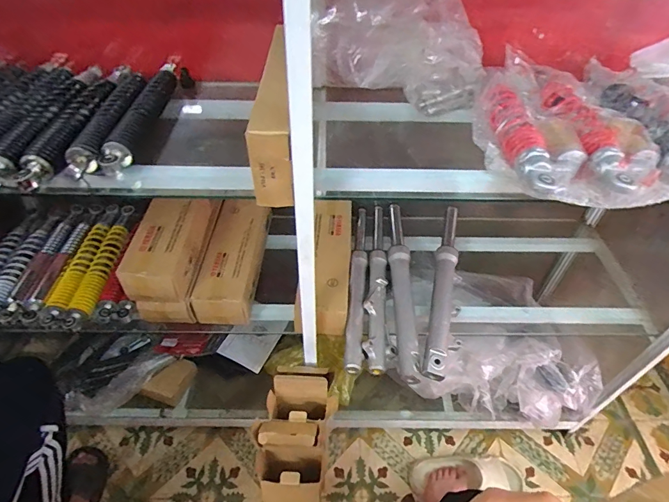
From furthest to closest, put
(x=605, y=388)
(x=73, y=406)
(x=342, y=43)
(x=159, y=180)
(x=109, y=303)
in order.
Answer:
(x=73, y=406)
(x=605, y=388)
(x=109, y=303)
(x=342, y=43)
(x=159, y=180)

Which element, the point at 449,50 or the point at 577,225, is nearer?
the point at 449,50

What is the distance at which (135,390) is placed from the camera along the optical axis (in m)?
1.070

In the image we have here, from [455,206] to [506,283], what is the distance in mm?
252

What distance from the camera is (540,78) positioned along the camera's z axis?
75.9 centimetres

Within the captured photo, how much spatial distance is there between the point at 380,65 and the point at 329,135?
17.9 centimetres

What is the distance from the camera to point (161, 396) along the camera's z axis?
107.9 centimetres

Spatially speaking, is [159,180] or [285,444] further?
[285,444]

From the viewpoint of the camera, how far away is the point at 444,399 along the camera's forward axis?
1.121 m

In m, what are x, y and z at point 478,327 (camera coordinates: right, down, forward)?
(0.309, 0.165, 0.864)

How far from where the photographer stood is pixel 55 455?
78.3cm

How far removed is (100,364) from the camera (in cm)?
109.4

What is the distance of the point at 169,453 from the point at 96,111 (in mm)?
903

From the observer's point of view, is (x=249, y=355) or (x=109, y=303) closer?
(x=109, y=303)

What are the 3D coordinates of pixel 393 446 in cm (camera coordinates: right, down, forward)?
(16.4, 54.8, 112.5)

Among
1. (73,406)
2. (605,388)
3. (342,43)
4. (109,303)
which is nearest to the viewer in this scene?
(342,43)

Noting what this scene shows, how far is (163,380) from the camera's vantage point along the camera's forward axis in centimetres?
107.7

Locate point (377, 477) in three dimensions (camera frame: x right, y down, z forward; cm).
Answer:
(11.4, 60.7, 107.3)

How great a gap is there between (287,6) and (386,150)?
641mm

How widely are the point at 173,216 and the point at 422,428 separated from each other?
88.6 cm

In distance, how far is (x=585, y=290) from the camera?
109.9 centimetres

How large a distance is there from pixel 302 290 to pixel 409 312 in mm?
259

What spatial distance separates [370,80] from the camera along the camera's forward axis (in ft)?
2.498
